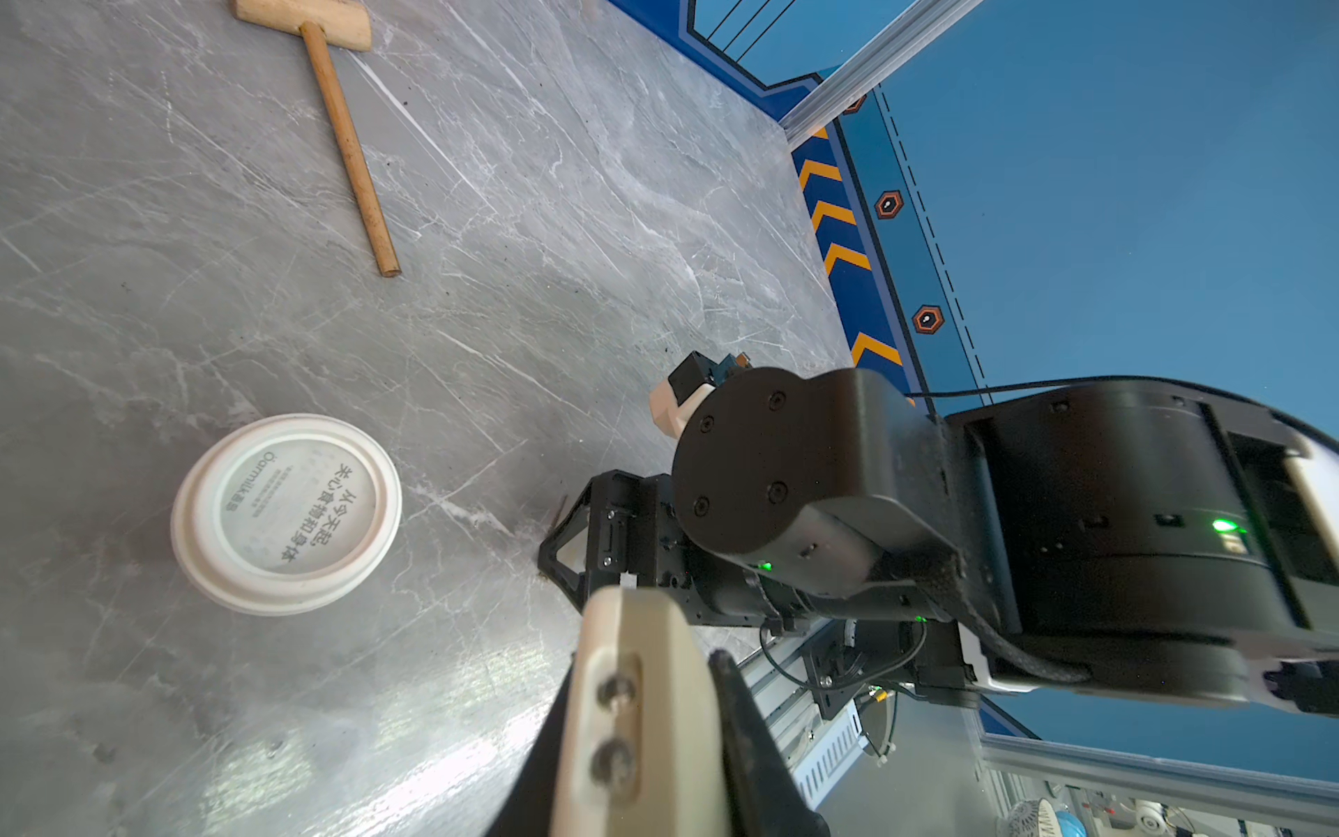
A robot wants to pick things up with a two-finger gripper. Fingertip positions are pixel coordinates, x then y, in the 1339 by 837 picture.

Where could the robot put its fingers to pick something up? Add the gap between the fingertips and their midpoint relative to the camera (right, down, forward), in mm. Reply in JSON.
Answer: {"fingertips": [[182, 449], [385, 575]], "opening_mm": 90, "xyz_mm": [-153, 43, 200]}

